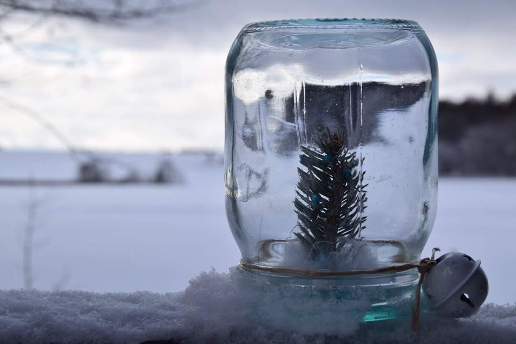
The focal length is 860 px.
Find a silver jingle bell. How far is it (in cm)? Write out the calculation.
Pixel: (456, 285)
Edge pixels: (453, 317), (458, 252)
Apparent size = √((458 − 453)² + (317 − 252)²) = 65 px
True size ≈ 3.1 cm
Distance = focal length × true size ÷ apparent size = 860 × 3.1 ÷ 65 = 41.0 cm
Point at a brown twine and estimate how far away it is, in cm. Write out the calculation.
Pixel: (393, 268)
Edge pixels: (240, 264), (423, 279)
Apparent size = √((423 − 240)² + (279 − 264)²) = 184 px
True size ≈ 8.7 cm
Distance = focal length × true size ÷ apparent size = 860 × 8.7 ÷ 184 = 40.7 cm
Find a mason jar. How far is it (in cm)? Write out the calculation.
Pixel: (332, 148)
Edge pixels: (330, 20), (332, 280)
Apparent size = √((332 − 330)² + (280 − 20)²) = 260 px
True size ≈ 12.5 cm
Distance = focal length × true size ÷ apparent size = 860 × 12.5 ÷ 260 = 41.3 cm
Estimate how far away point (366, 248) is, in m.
0.414
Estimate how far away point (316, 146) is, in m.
0.414
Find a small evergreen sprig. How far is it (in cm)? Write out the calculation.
Pixel: (329, 196)
Edge pixels: (327, 255), (333, 133)
Apparent size = √((333 − 327)² + (255 − 133)²) = 122 px
True size ≈ 5.8 cm
Distance = focal length × true size ÷ apparent size = 860 × 5.8 ÷ 122 = 40.9 cm
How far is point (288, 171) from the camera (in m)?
0.417
